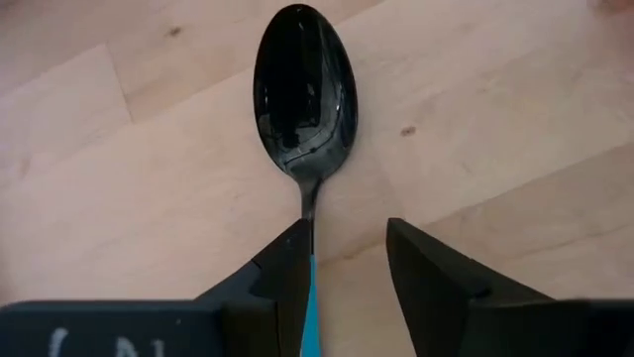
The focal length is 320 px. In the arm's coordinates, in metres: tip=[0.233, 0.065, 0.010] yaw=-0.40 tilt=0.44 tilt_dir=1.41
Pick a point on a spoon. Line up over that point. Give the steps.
Spoon: pixel (304, 90)
Going straight down, the gripper lands at: (350, 232)
Gap right in the picture ≈ -0.016 m
Gap up in the picture ≈ 0.053 m
Picture right, in the arm's axes = (cos(yaw), sin(yaw)) = (cos(-0.40), sin(-0.40)) = (0.921, -0.389)
Picture up, in the arm's axes = (-sin(yaw), cos(yaw)) = (0.389, 0.921)
Move = gap right × picture right + gap up × picture up = -0.016 × (0.921, -0.389) + 0.053 × (0.389, 0.921) = (0.006, 0.055) m
Target = tip + move = (0.233, 0.065) + (0.006, 0.055) = (0.239, 0.120) m
Distance to move = √(0.006² + 0.055²) = 0.055 m
Lined up already (within 0.02 m)? 0.055 ≥ 0.02, so no
